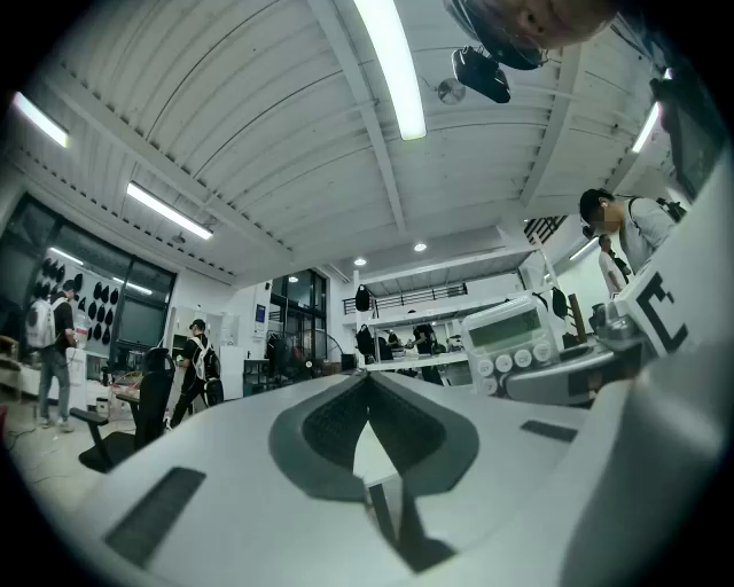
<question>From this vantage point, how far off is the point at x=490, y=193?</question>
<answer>185.2cm.</answer>
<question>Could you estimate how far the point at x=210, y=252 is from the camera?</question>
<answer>249.2cm.</answer>
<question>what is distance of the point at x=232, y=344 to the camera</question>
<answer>288.1cm.</answer>
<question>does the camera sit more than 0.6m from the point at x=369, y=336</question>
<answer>Yes.</answer>
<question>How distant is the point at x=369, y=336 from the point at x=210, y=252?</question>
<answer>325.1cm.</answer>
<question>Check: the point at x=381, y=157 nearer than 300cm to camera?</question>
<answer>Yes.</answer>
